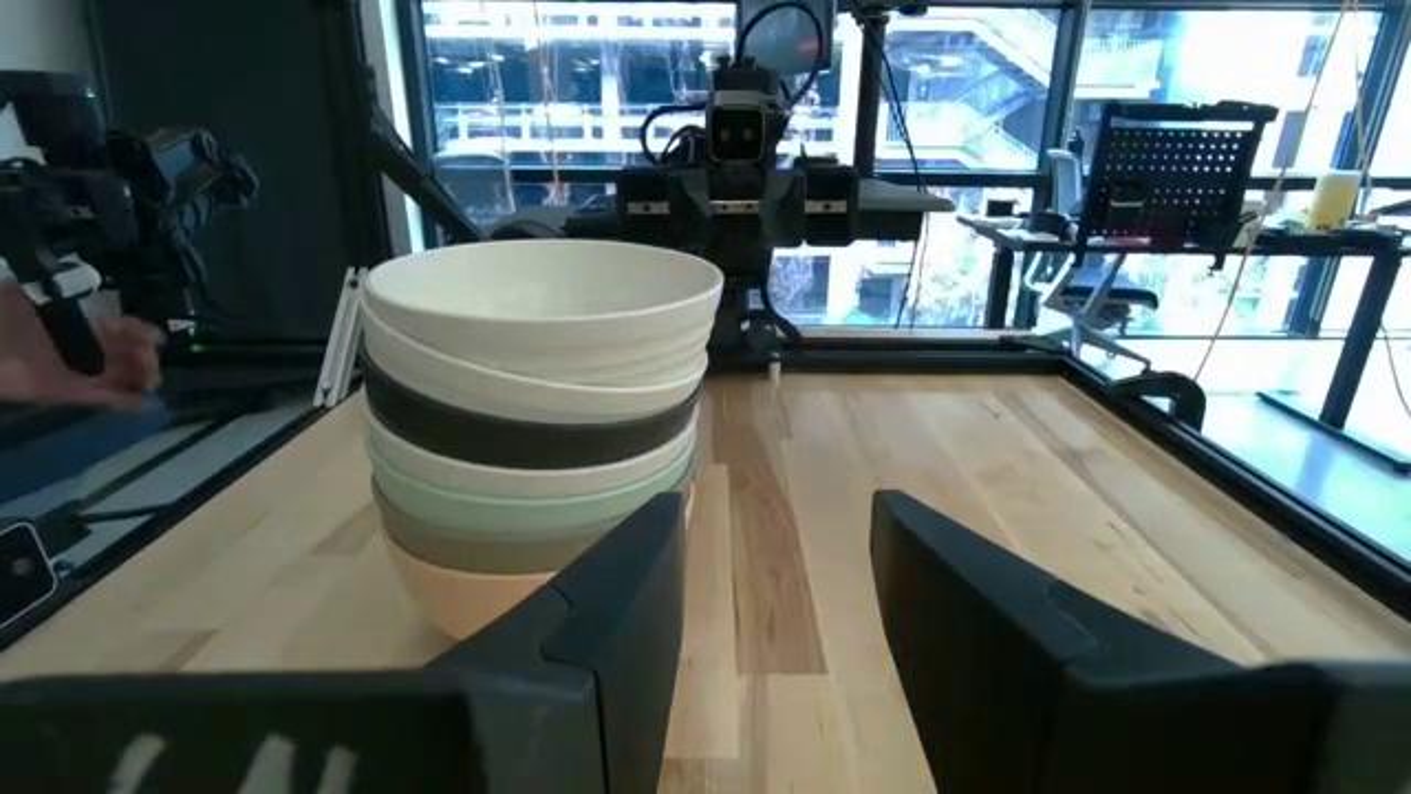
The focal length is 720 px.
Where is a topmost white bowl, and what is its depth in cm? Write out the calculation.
Position in the image: (580, 338)
Edges: (375, 313), (713, 313)
Size in the image = 713 - 375 = 338 px
Real size ~ 12.6 cm
Distance from the camera = focal length * real size / size in the image = 720 * 12.6 / 338 = 26.8 cm
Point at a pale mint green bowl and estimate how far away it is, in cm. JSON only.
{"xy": [464, 510], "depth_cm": 28.0}
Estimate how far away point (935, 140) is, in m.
3.549
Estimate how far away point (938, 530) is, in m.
0.090
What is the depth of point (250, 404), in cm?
72.3
